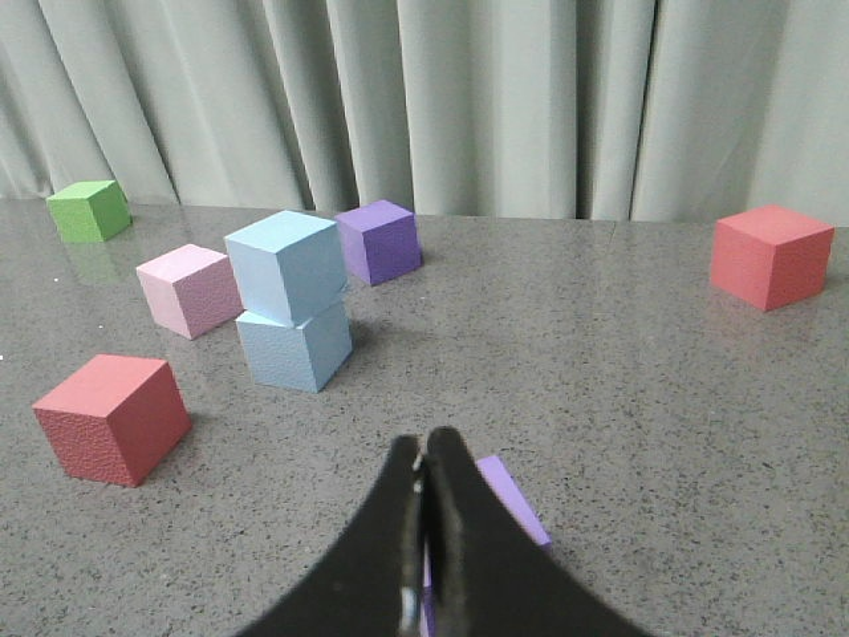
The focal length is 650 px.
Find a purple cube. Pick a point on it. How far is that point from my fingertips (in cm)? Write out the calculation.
Where the fingertips would meet: at (437, 482), depth: about 11.7 cm
Purple cube: at (381, 248), depth: about 63.6 cm
Forward = object depth - fingertip depth = 63.6 - 11.7 = 51.9 cm
Right of the fingertips: about -4.1 cm
Down from the fingertips: about -8.5 cm
Total distance = sqrt(forward^2 + right^2 + down^2) = sqrt(51.9^2 + (-4.1)^2 + (-8.5)^2) = 52.8 cm
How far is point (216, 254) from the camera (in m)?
0.609
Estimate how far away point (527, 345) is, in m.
0.529
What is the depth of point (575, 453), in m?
0.418
